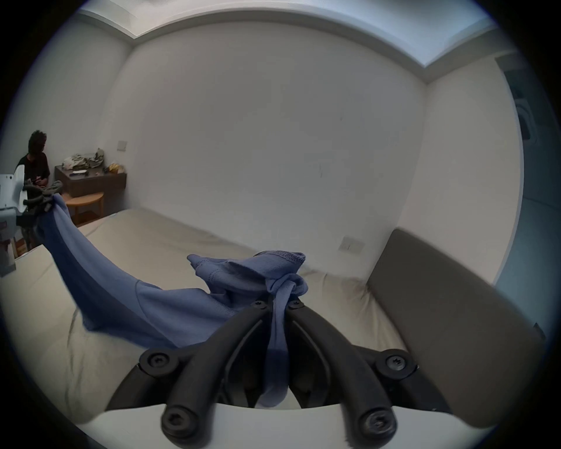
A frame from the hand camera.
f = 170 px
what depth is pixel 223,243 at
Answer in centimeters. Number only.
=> 106.6
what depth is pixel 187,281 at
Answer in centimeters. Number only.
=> 64.2
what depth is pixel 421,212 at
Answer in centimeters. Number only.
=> 81.2
